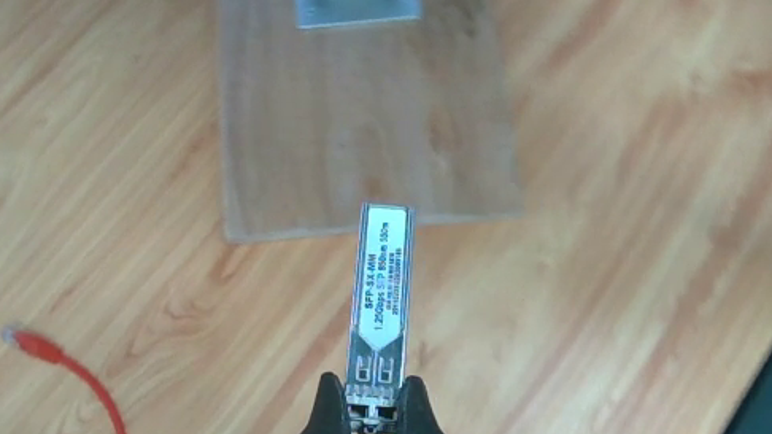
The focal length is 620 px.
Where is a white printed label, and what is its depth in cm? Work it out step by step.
Location: (383, 271)
Endpoints: (378, 350), (388, 209)
Apparent size = √((388 − 378)² + (350 − 209)²) = 141 px
True size ≈ 3.4 cm
Distance = focal length × true size / apparent size = 620 × 3.4 / 141 = 15.0 cm
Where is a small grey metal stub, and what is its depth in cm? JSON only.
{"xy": [324, 3], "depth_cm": 49.4}
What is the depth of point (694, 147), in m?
0.487
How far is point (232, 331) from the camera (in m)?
0.450
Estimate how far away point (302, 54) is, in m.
0.488
